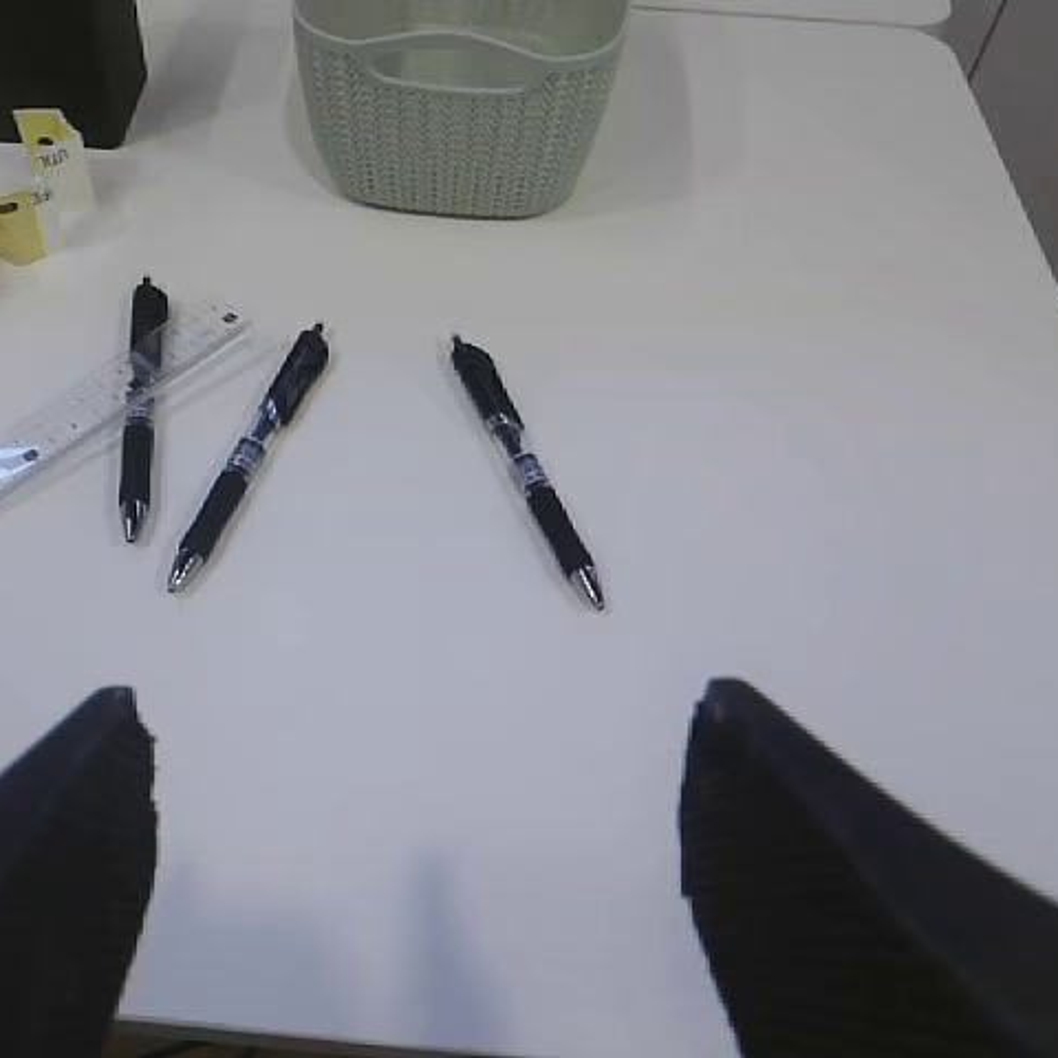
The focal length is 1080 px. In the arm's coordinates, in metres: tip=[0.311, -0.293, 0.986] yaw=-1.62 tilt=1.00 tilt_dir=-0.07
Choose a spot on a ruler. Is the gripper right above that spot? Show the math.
Ruler: at (69, 426)
Going straight down, the gripper lands at: (372, 1005)
Error right in the image ≈ -0.122 m
Error up in the image ≈ 0.213 m
Image right, in the arm's axes = (cos(yaw), sin(yaw)) = (cos(-1.62), sin(-1.62)) = (-0.049, -0.999)
Image up, in the arm's axes = (-sin(yaw), cos(yaw)) = (0.999, -0.049)
Move = error right × image right + error up × image up = -0.122 × (-0.049, -0.999) + 0.213 × (0.999, -0.049) = (0.219, 0.111) m
Target = tip + move = (0.311, -0.293) + (0.219, 0.111) = (0.530, -0.182) m
Length of the move = √(0.219² + 0.111²) = 0.246 m
Lined up (within 0.02 m)? 0.246 ≥ 0.02, so no
